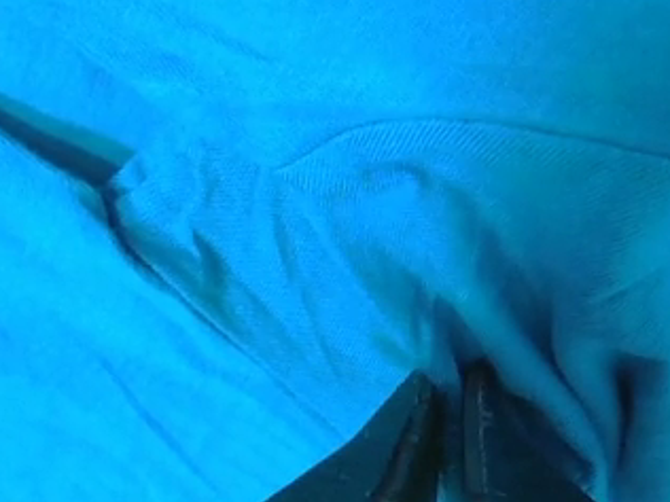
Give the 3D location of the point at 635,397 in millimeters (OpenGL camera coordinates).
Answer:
(50, -24, -132)

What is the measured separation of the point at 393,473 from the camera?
0.321ft

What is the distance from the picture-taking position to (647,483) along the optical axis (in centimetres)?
14.0

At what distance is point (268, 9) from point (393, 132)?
2.3 cm

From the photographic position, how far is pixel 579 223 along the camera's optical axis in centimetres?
11.9

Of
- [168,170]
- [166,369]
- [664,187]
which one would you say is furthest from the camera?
[166,369]

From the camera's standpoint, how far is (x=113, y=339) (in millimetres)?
157

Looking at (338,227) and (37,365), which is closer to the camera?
(338,227)

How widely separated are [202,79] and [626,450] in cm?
9.2

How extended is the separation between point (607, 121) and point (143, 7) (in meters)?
0.066

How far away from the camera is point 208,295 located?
0.144m

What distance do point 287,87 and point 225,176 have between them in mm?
19

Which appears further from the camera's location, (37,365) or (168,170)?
(37,365)

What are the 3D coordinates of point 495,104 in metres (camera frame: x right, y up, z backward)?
(0.022, 0.020, -0.113)

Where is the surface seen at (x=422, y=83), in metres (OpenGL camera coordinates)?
(0.012, 0.023, -0.115)

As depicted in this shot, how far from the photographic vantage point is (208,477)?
169 mm

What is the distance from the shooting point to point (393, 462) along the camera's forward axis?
0.329ft

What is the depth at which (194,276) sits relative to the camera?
0.142 meters

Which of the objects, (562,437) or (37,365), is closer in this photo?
(562,437)

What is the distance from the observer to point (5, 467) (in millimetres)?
184

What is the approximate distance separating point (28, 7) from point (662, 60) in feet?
0.293

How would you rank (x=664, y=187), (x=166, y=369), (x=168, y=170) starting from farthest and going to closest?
(x=166, y=369) > (x=168, y=170) > (x=664, y=187)

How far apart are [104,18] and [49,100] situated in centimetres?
1.7
